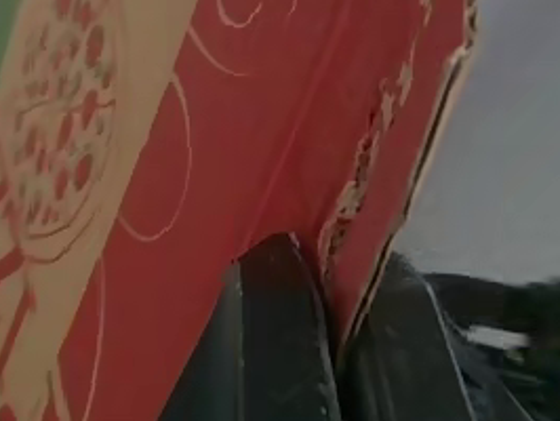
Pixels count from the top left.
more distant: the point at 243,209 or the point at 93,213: point at 93,213
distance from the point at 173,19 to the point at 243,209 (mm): 52
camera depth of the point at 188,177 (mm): 134
